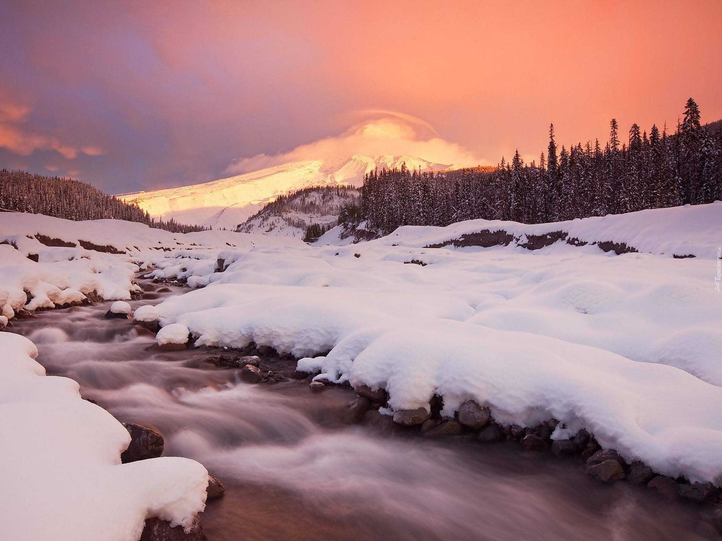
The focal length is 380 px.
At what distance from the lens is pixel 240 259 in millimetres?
25406

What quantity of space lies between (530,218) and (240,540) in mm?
73064

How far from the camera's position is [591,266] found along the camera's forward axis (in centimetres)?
1684

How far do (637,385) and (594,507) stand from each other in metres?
2.26

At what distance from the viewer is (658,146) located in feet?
192

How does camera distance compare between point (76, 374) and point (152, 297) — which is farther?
point (152, 297)

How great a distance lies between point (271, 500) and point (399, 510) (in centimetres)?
173

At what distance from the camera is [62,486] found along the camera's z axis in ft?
10.7

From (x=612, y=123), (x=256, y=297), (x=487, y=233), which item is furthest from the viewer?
(x=612, y=123)

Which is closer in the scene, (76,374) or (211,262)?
(76,374)

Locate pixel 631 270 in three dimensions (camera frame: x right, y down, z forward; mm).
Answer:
(10382, -5, 14625)

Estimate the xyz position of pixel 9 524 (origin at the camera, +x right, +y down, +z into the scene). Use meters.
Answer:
(-2.52, 1.82, 2.73)

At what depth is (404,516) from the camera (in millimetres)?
4926

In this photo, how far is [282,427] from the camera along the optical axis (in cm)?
748

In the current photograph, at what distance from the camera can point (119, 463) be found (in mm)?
4289

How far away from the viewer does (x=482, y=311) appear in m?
11.3

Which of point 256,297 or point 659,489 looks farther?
point 256,297

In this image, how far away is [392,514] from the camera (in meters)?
4.91

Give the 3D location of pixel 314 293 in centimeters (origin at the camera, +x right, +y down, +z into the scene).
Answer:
(-163, 81, 1344)

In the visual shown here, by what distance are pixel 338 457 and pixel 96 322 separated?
12.6 m

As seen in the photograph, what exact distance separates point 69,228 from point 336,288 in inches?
2474

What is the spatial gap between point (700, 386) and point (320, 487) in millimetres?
6026

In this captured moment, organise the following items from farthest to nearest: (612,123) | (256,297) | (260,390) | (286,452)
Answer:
1. (612,123)
2. (256,297)
3. (260,390)
4. (286,452)
